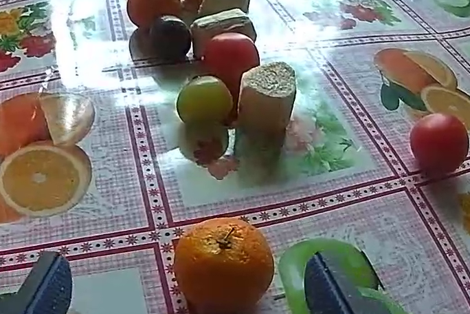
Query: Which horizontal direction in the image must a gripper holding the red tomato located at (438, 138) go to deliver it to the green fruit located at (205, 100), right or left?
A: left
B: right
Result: A: left
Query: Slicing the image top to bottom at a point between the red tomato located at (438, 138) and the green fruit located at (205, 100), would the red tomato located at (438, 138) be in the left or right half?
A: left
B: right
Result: B: right
